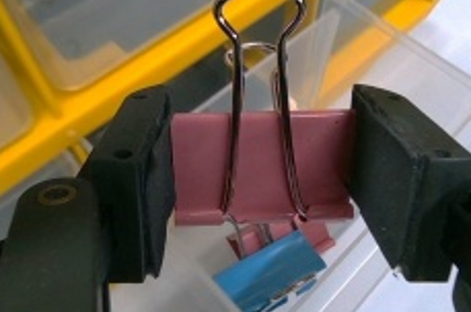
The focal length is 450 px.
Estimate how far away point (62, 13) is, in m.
0.115
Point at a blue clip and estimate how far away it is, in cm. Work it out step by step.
Pixel: (270, 274)
Edge pixels: (258, 252), (285, 300)
Size in the image = sqrt((285 - 258)**2 + (300 - 252)**2) = 55 px
Physical size ~ 2.1 cm
Distance = focal length * physical size / size in the image = 450 * 2.1 / 55 = 17.2 cm
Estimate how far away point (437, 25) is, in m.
0.320
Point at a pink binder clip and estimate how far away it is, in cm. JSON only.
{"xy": [264, 163], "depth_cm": 9.4}
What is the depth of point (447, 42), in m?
0.312
